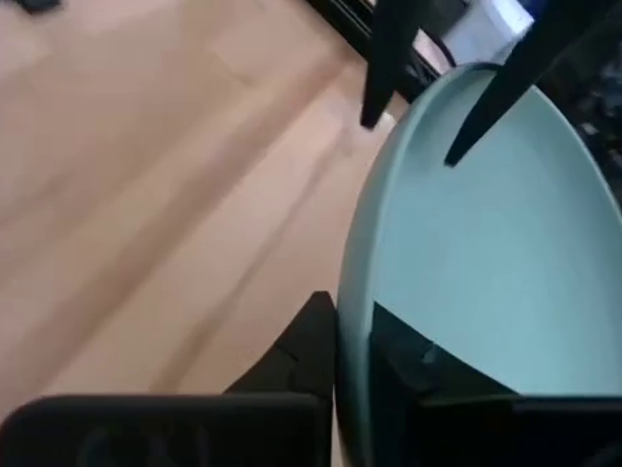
How far away from the viewer does the point at <86, 236> sit, in inches? No need to be exact. Leave out the unit. 9
Going by depth from the camera, is the point at <110, 180> the nearer one relative to the point at <314, 223>? Answer yes or no. Yes.
What's the camera's distance to the point at <420, 273>, in inches? No need to be exact. Leave out the unit. 5
distance camera the point at <201, 149>
Answer in inches. No need to be exact. Leave out the unit. 12
whether the point at <495, 213> is farther from the viewer than the point at <227, 109>
Answer yes or no. No.
Report the point-to-point distance between the point at <110, 180> and the point at <227, 109>. Answer in inches. No need to be exact. Leave out the unit. 5
how far the point at <314, 223> from the point at <495, 213>
Answer in inches. No need to be exact. Leave out the unit. 7
